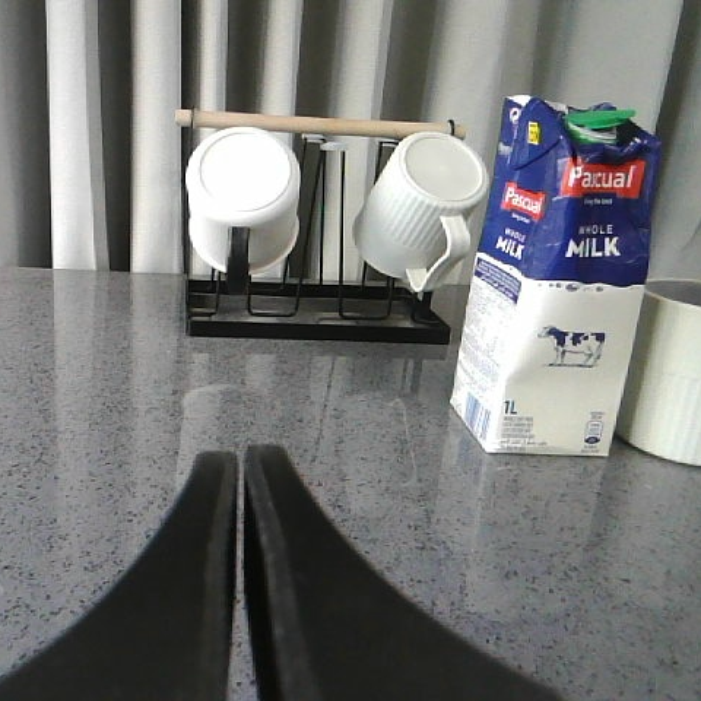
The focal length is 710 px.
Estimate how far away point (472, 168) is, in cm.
55.2
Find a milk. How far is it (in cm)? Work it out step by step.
Pixel: (557, 278)
Edges: (526, 453), (591, 107)
Span in pixels = √((591 − 526)² + (453 − 107)²) = 352 px
Actual span ≈ 20.0 cm
Depth = focal length × actual span ÷ span in pixels = 710 × 20.0 ÷ 352 = 40.3 cm
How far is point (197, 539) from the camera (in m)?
0.084
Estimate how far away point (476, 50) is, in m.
0.713
